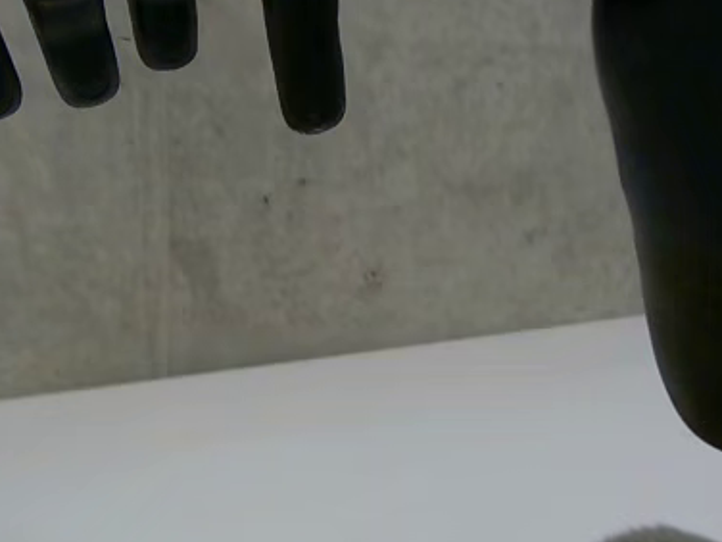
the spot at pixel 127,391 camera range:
608 mm
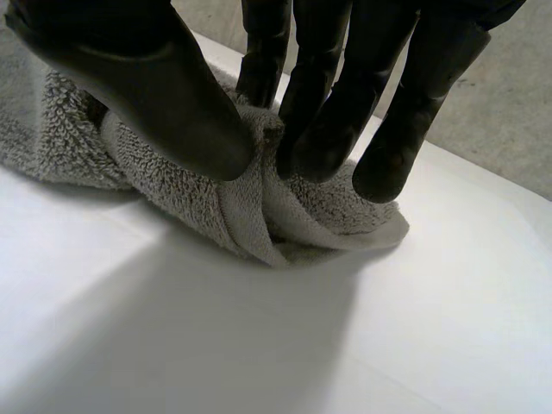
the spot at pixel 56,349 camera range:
103 mm
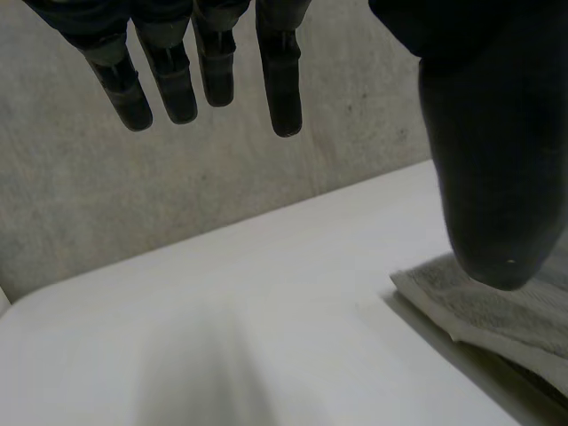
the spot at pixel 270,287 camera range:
425 mm
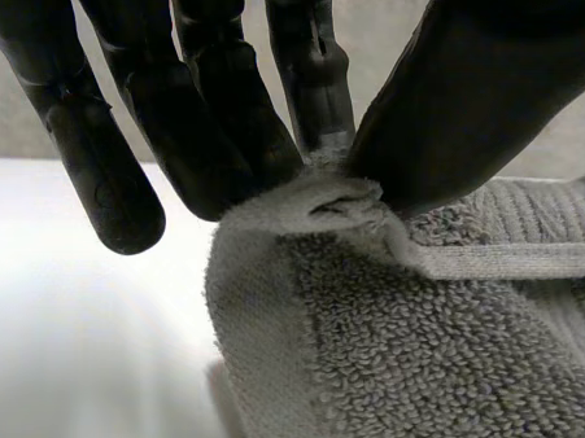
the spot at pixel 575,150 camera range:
695 mm
